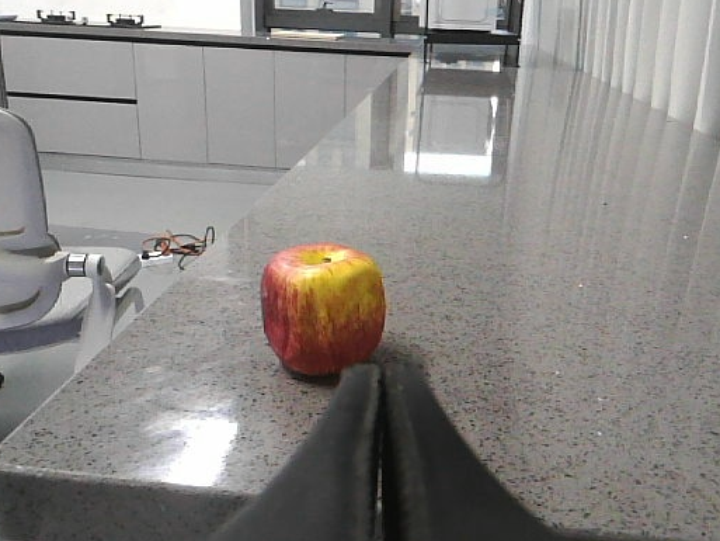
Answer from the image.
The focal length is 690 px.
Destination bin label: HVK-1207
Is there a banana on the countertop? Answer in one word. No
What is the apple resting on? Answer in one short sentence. The apple is resting on a speckled stone countertop.
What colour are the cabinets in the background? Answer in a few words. White or light grey
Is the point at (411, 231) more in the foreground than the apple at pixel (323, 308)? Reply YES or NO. NO
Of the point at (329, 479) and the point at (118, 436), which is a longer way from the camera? It's the point at (118, 436).
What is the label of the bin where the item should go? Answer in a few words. HVK-1207
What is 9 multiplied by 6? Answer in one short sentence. 9 multiplied by 6 is 54.
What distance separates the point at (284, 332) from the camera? 15.1 inches.
